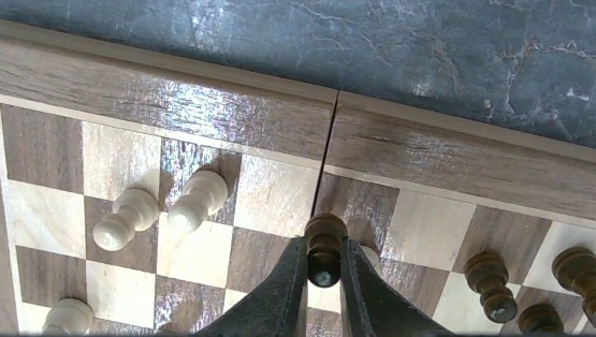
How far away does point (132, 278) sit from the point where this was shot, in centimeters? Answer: Close to 19.8cm.
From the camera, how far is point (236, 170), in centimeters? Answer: Point (236, 170) sits about 17.3cm away.
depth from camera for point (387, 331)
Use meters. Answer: Maybe 0.075m.
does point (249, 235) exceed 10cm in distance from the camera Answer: yes
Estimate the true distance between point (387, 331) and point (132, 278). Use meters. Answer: About 0.150m.
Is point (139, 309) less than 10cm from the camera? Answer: no
